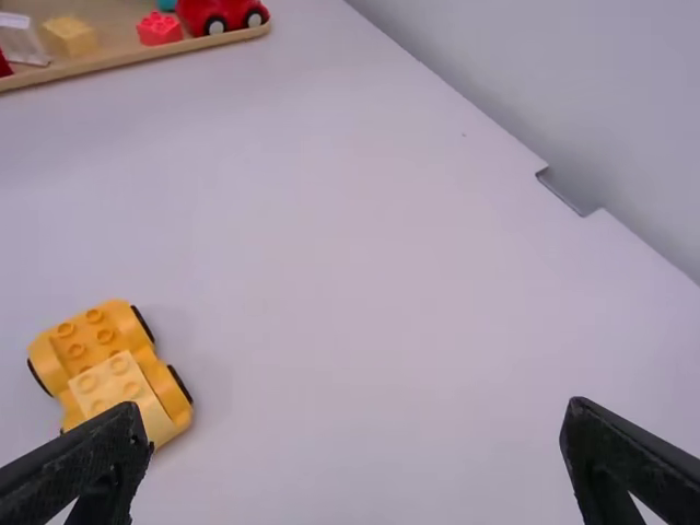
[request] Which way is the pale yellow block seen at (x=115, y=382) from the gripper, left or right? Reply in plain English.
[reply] Aligning the TCP with the pale yellow block seen at (x=115, y=382) requires a shift to the left.
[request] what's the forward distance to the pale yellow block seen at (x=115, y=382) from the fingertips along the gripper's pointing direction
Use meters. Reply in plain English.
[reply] The gripper's remaining advance to be level with the pale yellow block seen at (x=115, y=382) is 0.098 m.
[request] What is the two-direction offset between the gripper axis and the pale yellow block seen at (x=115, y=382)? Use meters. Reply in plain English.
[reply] The alignment correction needed for the pale yellow block seen at (x=115, y=382) in the gripper's own frame is 0.121 m to the left and 0.074 m down.
